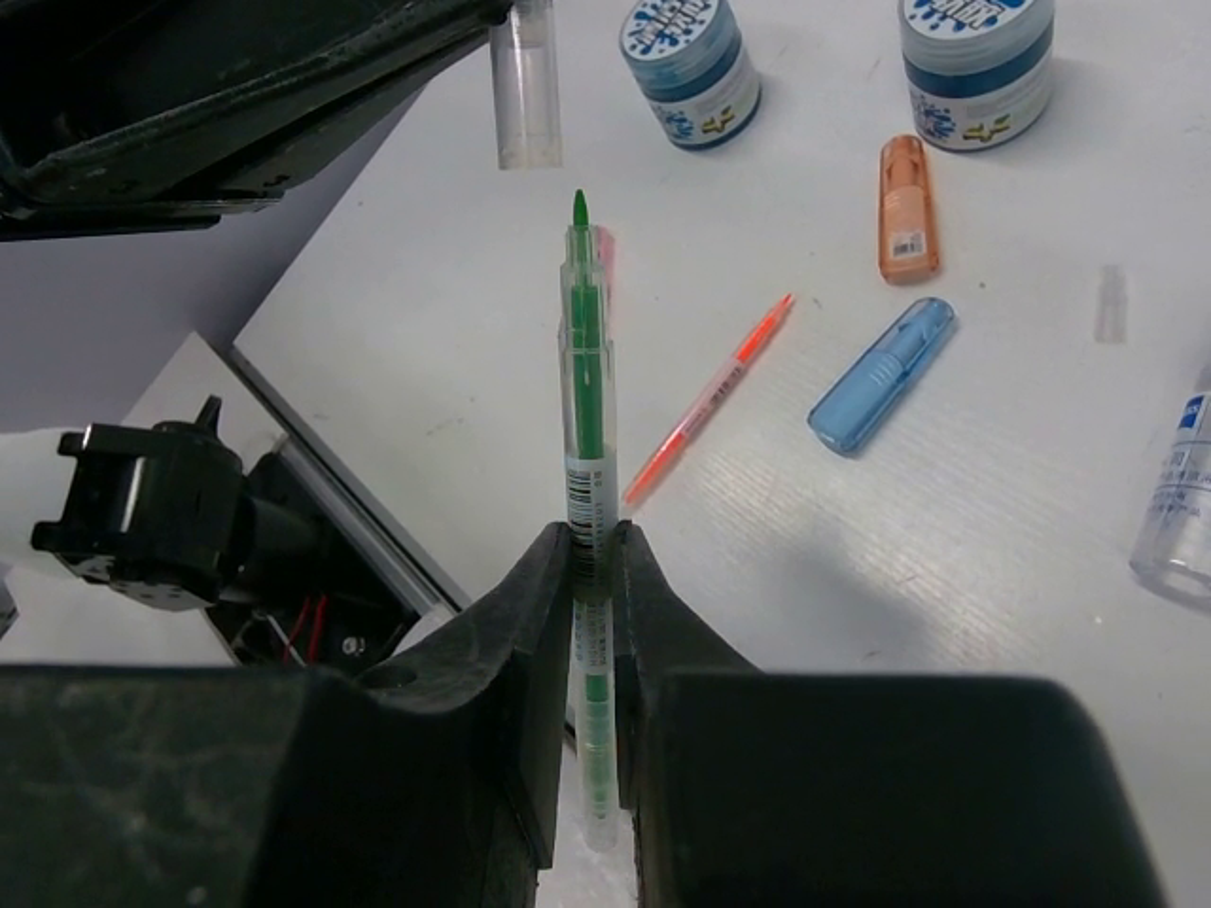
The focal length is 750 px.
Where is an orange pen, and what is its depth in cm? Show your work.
Location: (733, 369)
Opposite edges: (628, 504), (792, 295)
Apparent size = sqrt((792 - 628)**2 + (504 - 295)**2) = 266 px
Physical size ~ 13.9 cm
Distance = focal length * physical size / apparent size = 750 * 13.9 / 266 = 39.2 cm
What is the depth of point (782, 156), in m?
0.427
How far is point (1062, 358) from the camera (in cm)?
31.7
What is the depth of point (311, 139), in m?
0.127
